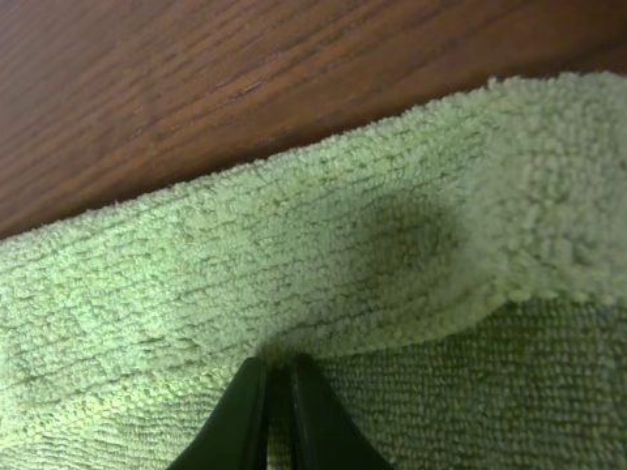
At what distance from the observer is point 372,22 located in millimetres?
106

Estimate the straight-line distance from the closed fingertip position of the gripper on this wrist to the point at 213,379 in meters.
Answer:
0.014

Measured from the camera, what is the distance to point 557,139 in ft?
0.245

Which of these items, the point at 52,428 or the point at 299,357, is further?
the point at 52,428

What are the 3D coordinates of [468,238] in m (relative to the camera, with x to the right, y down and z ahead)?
(0.028, 0.001, 0.079)

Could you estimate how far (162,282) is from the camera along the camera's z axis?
10.4cm

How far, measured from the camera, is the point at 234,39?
12.2 cm

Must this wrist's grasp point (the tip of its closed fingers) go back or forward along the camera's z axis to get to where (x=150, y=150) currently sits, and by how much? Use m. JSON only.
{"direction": "forward", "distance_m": 0.034}

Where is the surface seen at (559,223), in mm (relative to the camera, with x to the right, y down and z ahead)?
(40, -2, 73)

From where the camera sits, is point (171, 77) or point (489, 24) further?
point (171, 77)

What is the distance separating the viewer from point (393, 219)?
8.8 centimetres

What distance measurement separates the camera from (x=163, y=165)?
0.410ft

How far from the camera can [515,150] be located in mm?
77

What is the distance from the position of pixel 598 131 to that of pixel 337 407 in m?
0.063

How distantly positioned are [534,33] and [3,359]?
164mm

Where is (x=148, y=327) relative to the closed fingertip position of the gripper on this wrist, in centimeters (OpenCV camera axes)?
(-3.3, -1.1, 0.9)

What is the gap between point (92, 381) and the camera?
0.350 ft

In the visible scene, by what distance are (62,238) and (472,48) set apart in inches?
4.67

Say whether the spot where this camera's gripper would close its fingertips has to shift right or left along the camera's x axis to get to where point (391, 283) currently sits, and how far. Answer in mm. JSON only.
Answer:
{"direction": "right", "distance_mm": 24}

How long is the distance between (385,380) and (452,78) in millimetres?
67

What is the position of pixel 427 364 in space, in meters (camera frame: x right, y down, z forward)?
(0.021, 0.025, 0.082)

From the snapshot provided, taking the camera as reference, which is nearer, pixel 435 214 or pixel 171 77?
pixel 435 214

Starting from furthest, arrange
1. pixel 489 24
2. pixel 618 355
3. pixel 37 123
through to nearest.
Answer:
pixel 37 123 > pixel 489 24 > pixel 618 355

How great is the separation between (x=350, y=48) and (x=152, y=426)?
0.107 meters

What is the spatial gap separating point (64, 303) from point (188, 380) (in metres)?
0.046

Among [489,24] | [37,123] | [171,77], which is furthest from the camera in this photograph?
[37,123]

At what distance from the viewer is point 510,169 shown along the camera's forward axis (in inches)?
3.02
